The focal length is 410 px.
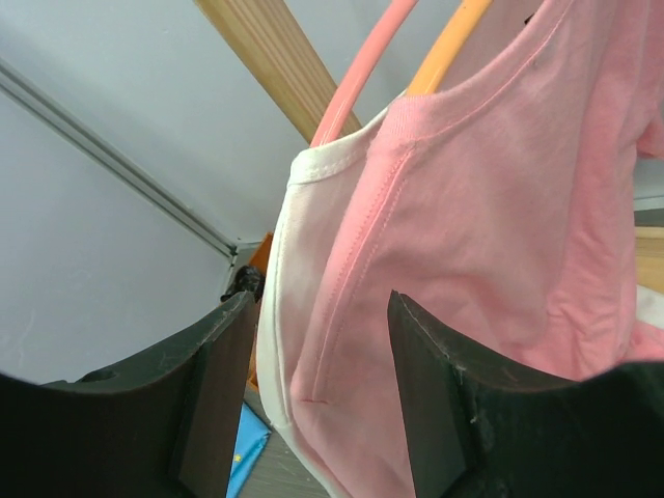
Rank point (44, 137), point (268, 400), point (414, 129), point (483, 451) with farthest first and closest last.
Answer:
point (44, 137) > point (268, 400) > point (414, 129) > point (483, 451)

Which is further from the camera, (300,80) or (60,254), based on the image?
(60,254)

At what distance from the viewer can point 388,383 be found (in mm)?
221

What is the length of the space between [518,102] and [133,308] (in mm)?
742

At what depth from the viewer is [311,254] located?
0.600ft

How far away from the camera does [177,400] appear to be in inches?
2.94

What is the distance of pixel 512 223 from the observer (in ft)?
0.79

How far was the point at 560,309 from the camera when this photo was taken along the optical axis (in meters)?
0.39

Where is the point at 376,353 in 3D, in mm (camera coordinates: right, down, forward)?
(24, 49, 198)

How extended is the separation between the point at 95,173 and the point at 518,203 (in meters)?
0.71

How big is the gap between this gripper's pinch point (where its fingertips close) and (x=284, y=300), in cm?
3.9

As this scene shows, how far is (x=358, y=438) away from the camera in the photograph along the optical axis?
0.22 meters

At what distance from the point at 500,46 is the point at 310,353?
0.531 ft

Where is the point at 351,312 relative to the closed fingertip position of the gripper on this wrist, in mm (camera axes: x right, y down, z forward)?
(13, 8, 25)

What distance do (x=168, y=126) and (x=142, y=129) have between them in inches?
2.13

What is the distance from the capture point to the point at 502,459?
0.195ft

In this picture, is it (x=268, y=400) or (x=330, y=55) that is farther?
(x=330, y=55)

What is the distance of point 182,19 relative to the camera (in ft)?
1.56

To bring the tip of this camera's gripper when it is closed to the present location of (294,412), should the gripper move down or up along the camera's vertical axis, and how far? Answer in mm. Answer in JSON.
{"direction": "down", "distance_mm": 59}

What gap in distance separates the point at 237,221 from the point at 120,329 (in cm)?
30.4

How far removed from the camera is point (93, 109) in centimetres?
64.1

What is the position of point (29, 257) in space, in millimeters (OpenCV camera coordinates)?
(-454, 6, 615)

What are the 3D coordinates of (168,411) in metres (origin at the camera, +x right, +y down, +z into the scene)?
(-0.027, 0.027, 0.070)

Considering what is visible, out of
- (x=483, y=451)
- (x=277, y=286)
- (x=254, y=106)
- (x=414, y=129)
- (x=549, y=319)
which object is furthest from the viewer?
(x=254, y=106)

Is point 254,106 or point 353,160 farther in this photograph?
point 254,106

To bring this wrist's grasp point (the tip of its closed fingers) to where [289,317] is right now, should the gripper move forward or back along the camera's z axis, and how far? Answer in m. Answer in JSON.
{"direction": "forward", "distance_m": 0.038}

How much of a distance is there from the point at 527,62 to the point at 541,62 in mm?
13
